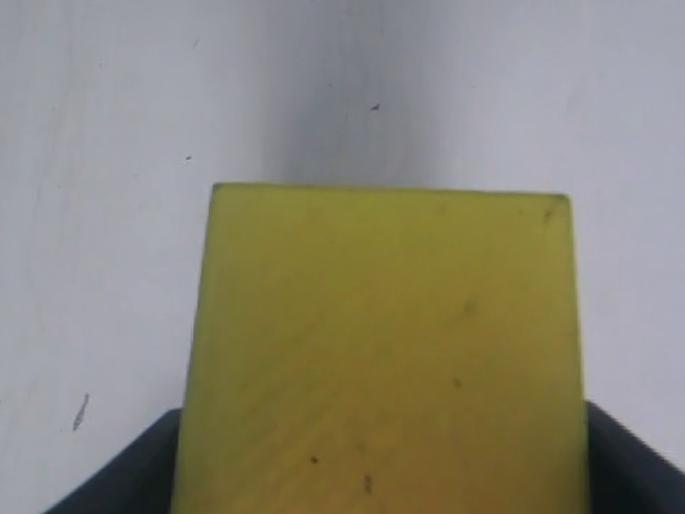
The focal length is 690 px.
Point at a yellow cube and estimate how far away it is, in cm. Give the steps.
Location: (383, 416)
Endpoints: (190, 378), (582, 392)
Span in the image = √((582 - 190)² + (392 - 378)²) = 392 px
Real span ≈ 5.7 cm
Distance = focal length · real span / span in the image = 690 · 5.7 / 392 = 10.0 cm
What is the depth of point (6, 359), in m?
0.270
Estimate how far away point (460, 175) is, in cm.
29.7
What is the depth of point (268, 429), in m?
0.099
